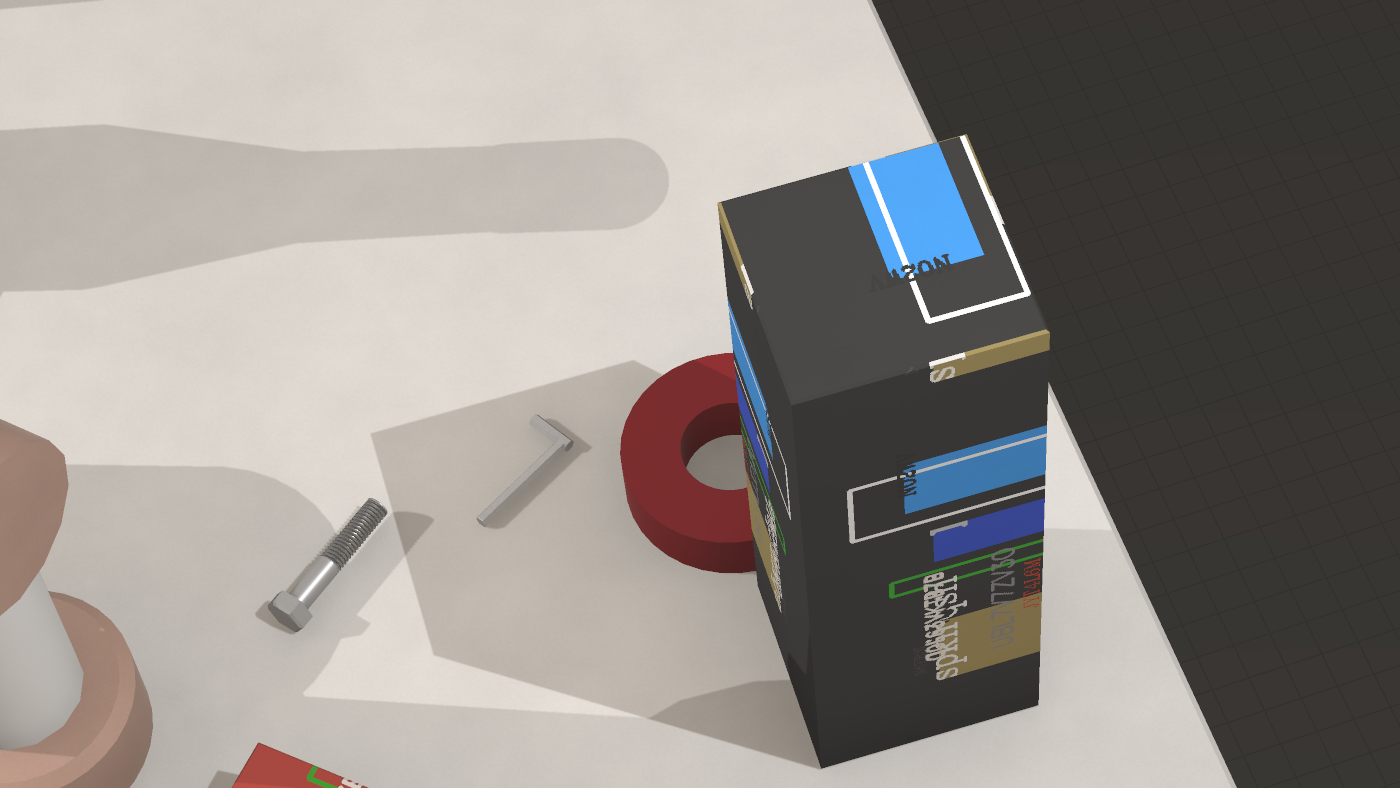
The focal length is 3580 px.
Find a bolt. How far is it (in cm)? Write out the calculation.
Location: (326, 568)
Opposite edges: (279, 622), (386, 510)
Apparent span = sqrt((386 - 279)^2 + (622 - 510)^2) = 155 px
Physical span: about 5.1 cm
Distance from the camera = focal length * physical span / apparent span = 3580 * 5.1 / 155 = 117.8 cm
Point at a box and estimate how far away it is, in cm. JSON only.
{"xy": [892, 444], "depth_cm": 93.3}
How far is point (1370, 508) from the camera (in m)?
1.87
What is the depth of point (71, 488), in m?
1.15
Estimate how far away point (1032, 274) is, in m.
1.96
